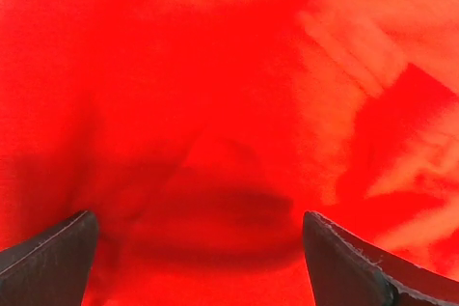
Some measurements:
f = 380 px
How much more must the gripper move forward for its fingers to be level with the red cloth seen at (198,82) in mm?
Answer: About 33 mm
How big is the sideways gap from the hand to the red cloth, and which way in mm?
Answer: Right: 1 mm
